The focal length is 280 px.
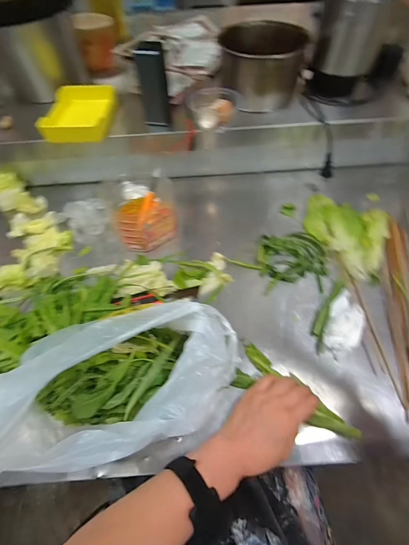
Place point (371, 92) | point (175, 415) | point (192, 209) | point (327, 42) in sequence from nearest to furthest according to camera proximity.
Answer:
point (175, 415) < point (327, 42) < point (371, 92) < point (192, 209)

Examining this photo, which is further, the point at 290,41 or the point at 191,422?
the point at 290,41

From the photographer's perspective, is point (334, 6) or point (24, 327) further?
point (334, 6)

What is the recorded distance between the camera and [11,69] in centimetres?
65.1

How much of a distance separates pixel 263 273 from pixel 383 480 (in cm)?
90.1

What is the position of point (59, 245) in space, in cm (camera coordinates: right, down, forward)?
(-29.9, -5.5, 58.1)

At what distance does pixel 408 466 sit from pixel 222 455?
956 millimetres

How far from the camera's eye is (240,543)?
336 mm

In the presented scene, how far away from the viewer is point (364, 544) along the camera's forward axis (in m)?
0.86

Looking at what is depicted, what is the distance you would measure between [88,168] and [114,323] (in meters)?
0.67

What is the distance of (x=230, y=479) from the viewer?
317 millimetres

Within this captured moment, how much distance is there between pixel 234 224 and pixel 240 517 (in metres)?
0.95

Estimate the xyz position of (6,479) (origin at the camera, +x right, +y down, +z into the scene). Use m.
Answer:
(-0.271, 0.284, 0.387)

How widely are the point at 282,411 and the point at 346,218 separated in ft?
1.36

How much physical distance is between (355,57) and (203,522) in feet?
2.91

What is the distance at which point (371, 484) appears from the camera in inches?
36.30

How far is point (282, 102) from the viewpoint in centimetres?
66.5

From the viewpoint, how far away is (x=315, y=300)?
51.1 centimetres

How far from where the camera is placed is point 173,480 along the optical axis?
0.29 m

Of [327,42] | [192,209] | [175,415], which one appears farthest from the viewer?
[192,209]

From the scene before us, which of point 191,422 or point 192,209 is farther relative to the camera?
point 192,209

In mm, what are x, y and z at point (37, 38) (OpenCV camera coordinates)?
(-365, -510, 616)

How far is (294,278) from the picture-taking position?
54.0 centimetres
